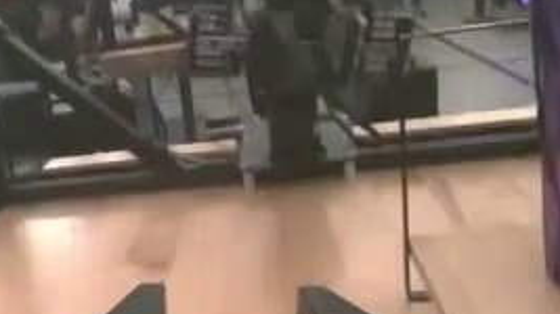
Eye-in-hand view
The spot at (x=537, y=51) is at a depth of 38.0 centimeters.
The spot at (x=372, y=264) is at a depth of 55.0 centimeters.
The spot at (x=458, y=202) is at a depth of 65.7 centimeters.
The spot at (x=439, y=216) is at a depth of 62.8 centimeters.
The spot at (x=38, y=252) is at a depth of 62.9 centimeters.
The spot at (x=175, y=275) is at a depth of 55.5 centimeters.
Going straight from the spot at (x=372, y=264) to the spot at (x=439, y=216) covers 10.7 centimeters.
